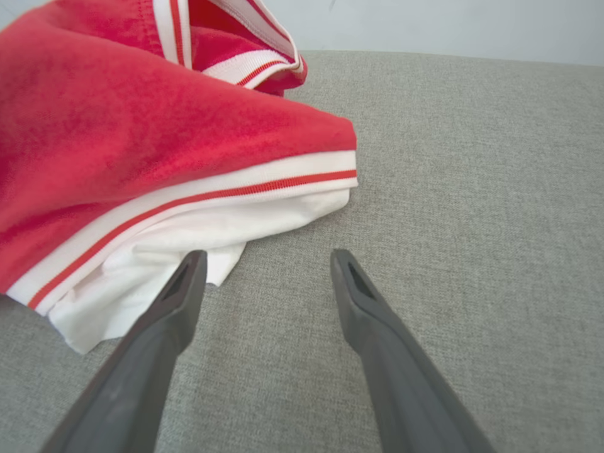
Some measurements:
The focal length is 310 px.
what is distance of the spot at pixel (453,260) to the camera
[centimetres] -> 14.6cm
What distance is there between the spot at pixel (165,34) and the spot at pixel (453,260)? [centimetres] -> 16.4cm
Tell me the distance from the camera to the spot at pixel (151,24). [centimetres] -> 12.8cm
